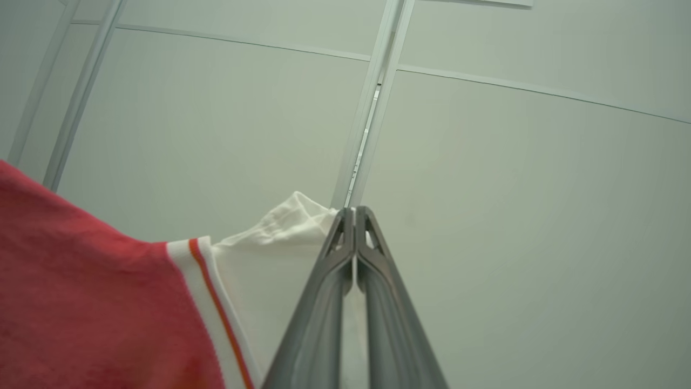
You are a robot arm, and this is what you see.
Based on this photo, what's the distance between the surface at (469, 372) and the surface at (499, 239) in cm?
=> 33.3 cm
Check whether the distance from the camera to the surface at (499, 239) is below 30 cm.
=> no
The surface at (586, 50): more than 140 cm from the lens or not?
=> no
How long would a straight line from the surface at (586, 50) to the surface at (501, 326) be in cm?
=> 78.3 cm
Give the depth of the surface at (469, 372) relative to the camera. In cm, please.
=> 63.6 cm
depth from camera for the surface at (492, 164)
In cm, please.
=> 70.1 cm
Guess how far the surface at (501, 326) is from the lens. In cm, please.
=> 64.1 cm
